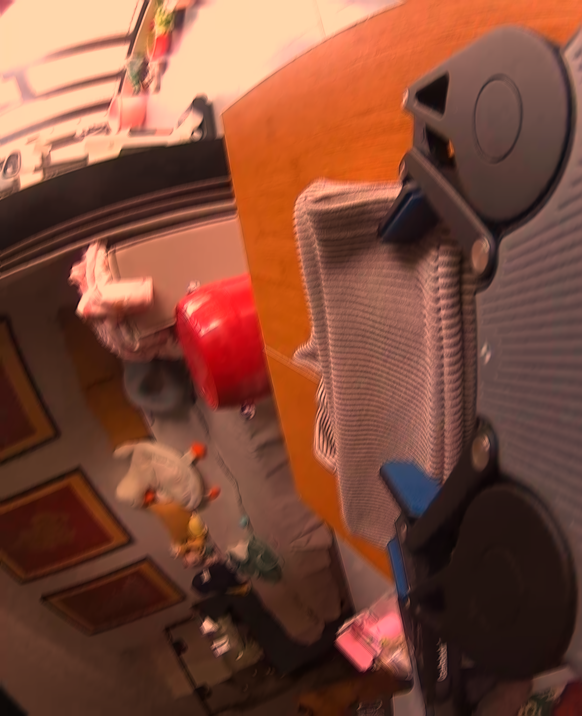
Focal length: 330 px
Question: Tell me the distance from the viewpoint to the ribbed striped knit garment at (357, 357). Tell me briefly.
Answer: Around 0.166 m.

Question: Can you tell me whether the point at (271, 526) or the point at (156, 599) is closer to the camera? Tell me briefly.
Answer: Should be the point at (271, 526).

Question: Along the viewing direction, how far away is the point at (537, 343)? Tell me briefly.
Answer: 0.043 m.

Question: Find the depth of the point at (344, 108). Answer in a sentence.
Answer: The depth is 0.154 m.

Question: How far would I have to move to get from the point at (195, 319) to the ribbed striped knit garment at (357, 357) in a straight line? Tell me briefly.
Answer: Just about 0.467 m.

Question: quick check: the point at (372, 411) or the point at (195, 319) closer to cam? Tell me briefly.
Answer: Closer: the point at (372, 411)

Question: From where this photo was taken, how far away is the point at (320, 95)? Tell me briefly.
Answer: Roughly 0.162 m from the viewpoint.

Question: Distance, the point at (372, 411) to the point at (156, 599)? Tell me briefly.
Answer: 2.907 m or so.

